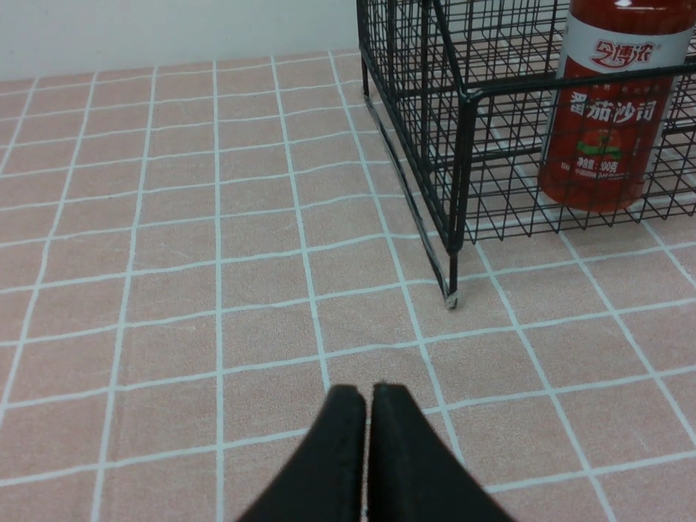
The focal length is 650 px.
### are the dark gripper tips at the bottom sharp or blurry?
they look blurry and out of focus.

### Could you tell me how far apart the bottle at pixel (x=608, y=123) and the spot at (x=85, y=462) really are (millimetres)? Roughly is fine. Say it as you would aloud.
two hundred eighty-two millimetres

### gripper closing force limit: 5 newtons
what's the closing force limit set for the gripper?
it's set to 5 newtons.

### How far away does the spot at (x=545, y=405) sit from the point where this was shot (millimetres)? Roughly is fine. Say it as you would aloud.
two hundred eighty-three millimetres

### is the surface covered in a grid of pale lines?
yes, pale lines run across it in a grid.

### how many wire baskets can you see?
just one

